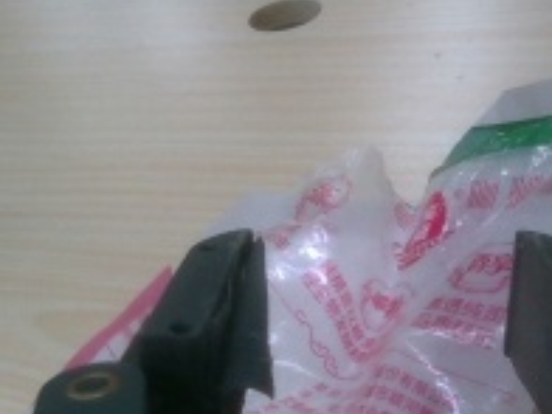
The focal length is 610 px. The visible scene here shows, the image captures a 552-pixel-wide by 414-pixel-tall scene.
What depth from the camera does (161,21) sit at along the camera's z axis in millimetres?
449

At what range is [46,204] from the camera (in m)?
0.308

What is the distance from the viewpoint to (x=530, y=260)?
3.47 inches

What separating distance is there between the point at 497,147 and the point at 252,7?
30.5cm

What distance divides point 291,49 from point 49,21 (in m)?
0.227

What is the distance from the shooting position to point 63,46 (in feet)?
1.495

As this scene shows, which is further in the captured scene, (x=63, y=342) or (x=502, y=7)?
(x=502, y=7)

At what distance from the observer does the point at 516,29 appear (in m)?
0.331

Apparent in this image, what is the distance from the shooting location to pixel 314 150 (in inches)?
11.37

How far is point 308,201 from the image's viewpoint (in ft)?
0.605

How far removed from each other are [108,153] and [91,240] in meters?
0.068

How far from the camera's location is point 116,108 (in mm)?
365

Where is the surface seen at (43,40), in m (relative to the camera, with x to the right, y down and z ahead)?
(-0.169, -0.122, 0.470)

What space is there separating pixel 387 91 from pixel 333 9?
0.113 metres

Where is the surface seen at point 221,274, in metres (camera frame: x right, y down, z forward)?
(-0.008, 0.010, 0.087)

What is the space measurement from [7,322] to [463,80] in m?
0.236

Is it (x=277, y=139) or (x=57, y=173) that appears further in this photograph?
(x=57, y=173)

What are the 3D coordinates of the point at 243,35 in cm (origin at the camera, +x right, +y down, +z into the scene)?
(-2.0, -11.0, 40.3)

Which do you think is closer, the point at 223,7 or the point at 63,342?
the point at 63,342

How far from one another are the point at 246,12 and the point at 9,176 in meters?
0.193

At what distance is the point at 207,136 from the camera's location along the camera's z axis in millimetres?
321

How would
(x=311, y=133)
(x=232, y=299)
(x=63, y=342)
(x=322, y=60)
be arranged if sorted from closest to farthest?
1. (x=232, y=299)
2. (x=63, y=342)
3. (x=311, y=133)
4. (x=322, y=60)

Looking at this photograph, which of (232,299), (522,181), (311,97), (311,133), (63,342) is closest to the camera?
(232,299)
